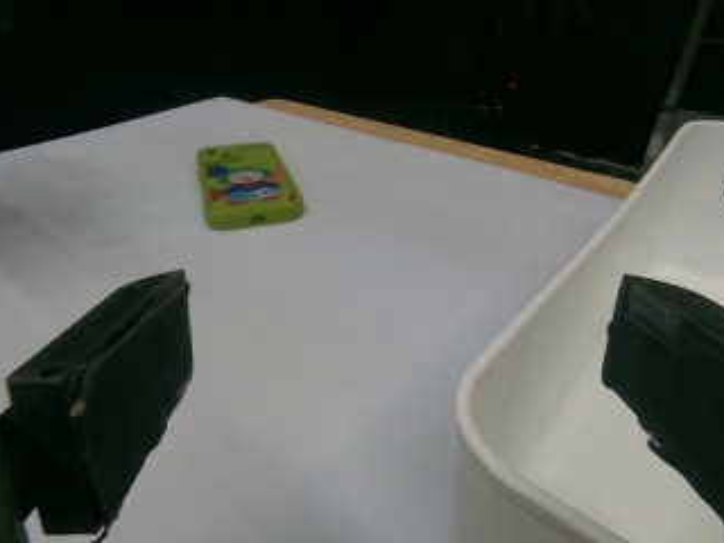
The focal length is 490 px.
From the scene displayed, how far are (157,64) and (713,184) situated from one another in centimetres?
122.2

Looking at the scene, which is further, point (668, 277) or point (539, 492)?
point (668, 277)

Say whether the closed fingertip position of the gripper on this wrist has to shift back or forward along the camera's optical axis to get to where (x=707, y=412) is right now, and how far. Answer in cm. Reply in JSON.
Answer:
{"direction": "back", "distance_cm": 3.7}

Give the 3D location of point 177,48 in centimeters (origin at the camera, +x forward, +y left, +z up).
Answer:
(121.4, 46.3, 56.0)

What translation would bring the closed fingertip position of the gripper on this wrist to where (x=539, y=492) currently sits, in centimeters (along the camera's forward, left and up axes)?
(-2.7, -2.5, -3.2)

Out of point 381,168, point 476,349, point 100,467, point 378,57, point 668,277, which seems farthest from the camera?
point 378,57

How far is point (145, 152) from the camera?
0.495 metres

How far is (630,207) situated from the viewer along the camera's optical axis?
0.612 feet

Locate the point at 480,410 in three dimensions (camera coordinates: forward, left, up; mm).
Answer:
(115, -28, -32)

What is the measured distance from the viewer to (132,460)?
7.0 centimetres

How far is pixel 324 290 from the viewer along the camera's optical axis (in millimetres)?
301

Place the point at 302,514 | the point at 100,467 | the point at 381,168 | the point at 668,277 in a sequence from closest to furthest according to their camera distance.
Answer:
the point at 100,467 < the point at 302,514 < the point at 668,277 < the point at 381,168

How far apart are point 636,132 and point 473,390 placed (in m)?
2.207

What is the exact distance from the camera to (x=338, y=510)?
18.4cm

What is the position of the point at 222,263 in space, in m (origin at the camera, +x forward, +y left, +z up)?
(0.324, 0.092, 0.005)

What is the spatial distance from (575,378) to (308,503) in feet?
0.442

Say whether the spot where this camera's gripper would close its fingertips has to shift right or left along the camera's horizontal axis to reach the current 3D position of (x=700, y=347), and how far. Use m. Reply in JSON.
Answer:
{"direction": "right", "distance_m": 0.046}

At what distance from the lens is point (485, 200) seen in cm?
40.6

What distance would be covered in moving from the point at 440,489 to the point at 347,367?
0.076m

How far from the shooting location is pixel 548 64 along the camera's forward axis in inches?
59.04

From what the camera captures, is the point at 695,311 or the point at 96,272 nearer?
the point at 695,311

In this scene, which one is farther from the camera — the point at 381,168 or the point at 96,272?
the point at 381,168

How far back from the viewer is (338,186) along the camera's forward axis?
1.404 ft

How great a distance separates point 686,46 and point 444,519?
65.30 inches

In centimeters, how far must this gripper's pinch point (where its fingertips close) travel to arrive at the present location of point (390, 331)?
15.9

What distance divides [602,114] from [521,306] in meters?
2.028

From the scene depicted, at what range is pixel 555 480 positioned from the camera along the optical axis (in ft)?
0.630
